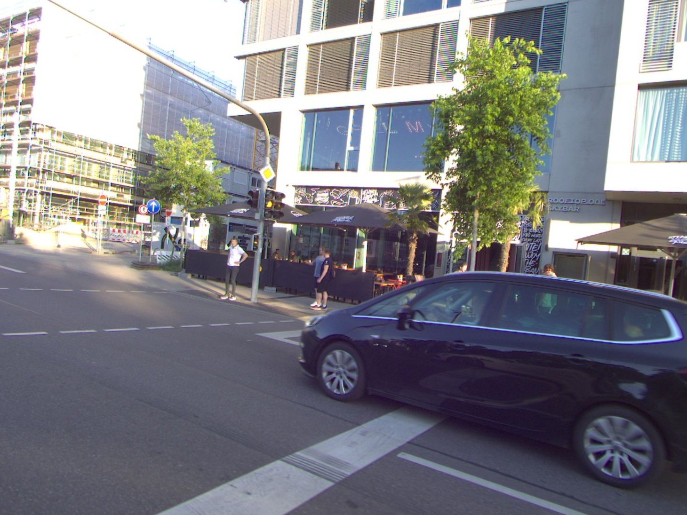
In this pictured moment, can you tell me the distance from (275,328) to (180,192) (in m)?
15.0

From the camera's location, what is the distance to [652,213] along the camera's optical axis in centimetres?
1571

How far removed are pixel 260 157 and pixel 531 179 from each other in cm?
5009

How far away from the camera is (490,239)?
36.3ft

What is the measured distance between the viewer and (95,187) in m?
50.7

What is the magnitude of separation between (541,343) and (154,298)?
1114cm

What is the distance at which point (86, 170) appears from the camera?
192 ft

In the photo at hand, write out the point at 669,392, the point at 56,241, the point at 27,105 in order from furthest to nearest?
1. the point at 27,105
2. the point at 56,241
3. the point at 669,392

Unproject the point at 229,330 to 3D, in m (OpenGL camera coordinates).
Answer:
(-2.22, -1.37, -9.14)

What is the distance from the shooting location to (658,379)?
11.9 ft

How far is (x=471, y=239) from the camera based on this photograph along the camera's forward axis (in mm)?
10924

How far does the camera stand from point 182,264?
22.5 metres

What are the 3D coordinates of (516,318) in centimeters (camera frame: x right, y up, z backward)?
(176, -60, -465)

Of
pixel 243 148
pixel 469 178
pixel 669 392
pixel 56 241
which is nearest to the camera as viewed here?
pixel 669 392

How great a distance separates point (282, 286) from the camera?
16.5 m

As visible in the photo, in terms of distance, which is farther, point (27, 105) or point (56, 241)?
point (27, 105)

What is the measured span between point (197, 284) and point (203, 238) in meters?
16.1

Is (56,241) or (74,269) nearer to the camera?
(74,269)

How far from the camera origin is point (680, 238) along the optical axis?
11165mm

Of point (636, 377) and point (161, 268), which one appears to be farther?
point (161, 268)

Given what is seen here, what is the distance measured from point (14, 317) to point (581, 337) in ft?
27.6

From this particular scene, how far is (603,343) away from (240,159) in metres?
65.4

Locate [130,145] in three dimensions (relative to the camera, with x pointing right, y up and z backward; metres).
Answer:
(-23.17, 11.79, -51.68)
